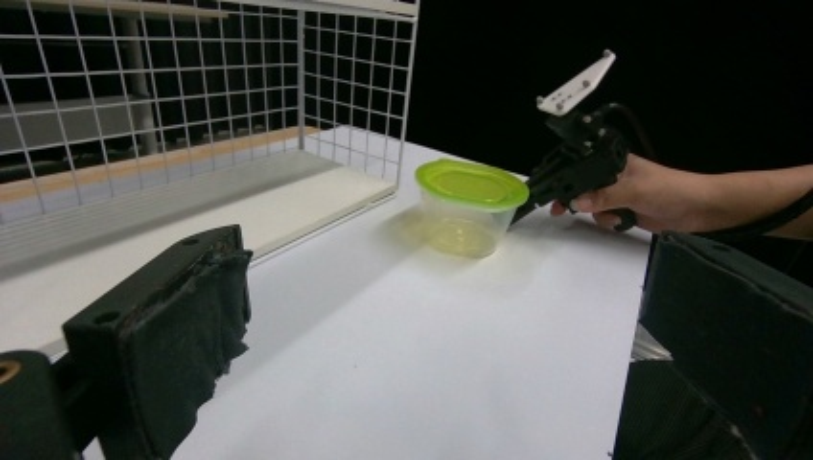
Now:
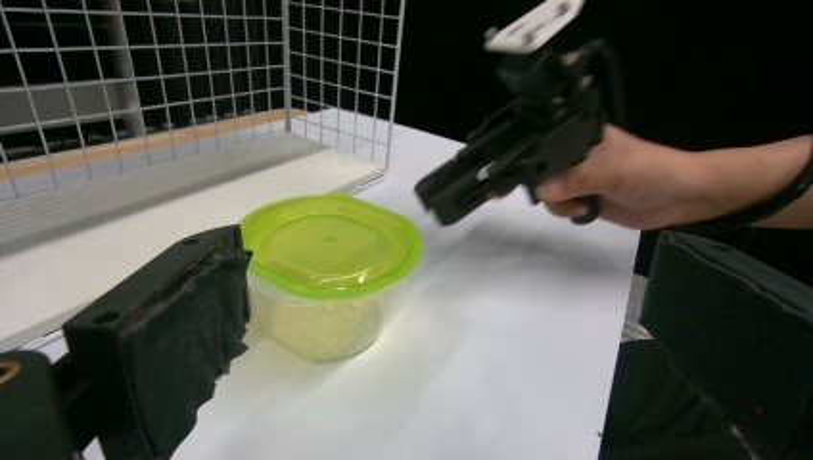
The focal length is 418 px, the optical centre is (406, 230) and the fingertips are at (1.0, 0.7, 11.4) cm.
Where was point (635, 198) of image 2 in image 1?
[654, 210]
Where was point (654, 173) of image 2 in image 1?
[667, 191]
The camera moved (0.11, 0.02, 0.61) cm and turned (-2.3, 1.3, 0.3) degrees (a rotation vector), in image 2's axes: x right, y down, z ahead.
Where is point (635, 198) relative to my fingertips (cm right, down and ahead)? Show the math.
Same point in image 1: (654, 210)
Lens distortion: small
With the camera's turn undone = (654, 210) rotated by (2.3, -1.3, -0.3) degrees = (642, 192)
Parallax in x = 642 - 635 = 7 px, too small to triangulate
Depth by eye ≈ 30.8 cm
Right of the camera = (x - centre x) × depth / focal length = (635 - 406) × 30.8 / 418 = 16.9 cm
Down from the camera = (y - centre y) × depth / focal length = (198 - 230) × 30.8 / 418 = -2.4 cm
Offset = (right, down, depth) - fingertips = (16.9, -2.4, 30.8) - (1.0, 0.7, 11.4) = (15.9, -3.1, 19.4) cm
Between the fingers? no
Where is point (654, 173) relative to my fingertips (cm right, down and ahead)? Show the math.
Same point in image 1: (667, 191)
Lens distortion: small
With the camera's turn undone = (667, 191) rotated by (2.3, -1.3, -0.3) degrees = (655, 173)
Parallax in x = 655 - 654 = 1 px, too small to triangulate
Depth by eye ≈ 29.7 cm
Right of the camera ≈ 17.8 cm
Down from the camera ≈ -4.1 cm
Offset = (right, down, depth) - fingertips = (17.8, -4.1, 29.7) - (1.0, 0.7, 11.4) = (16.8, -4.8, 18.3) cm
Between the fingers? no
